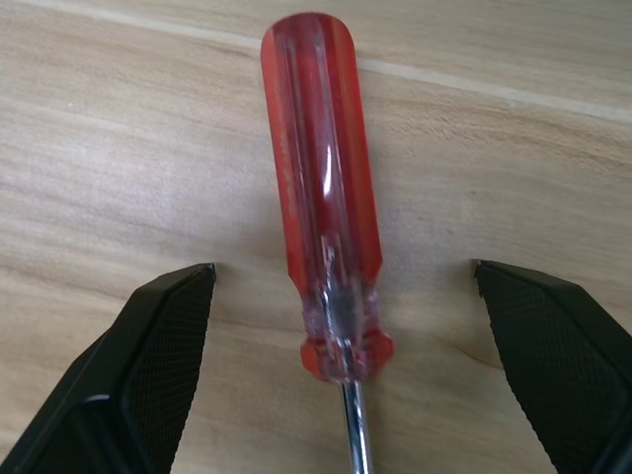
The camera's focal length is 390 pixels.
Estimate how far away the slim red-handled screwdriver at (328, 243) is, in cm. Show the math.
Actual span ~ 2.3 cm
Opposite edges: (287, 249), (379, 237)
Span in pixels = sqrt((379 - 287)**2 + (249 - 237)**2) = 93 px
Depth = focal length * actual span / span in pixels = 390 * 2.3 / 93 = 9.6 cm
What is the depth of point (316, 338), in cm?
9.4
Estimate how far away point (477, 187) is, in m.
0.106
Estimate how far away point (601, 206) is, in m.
0.105
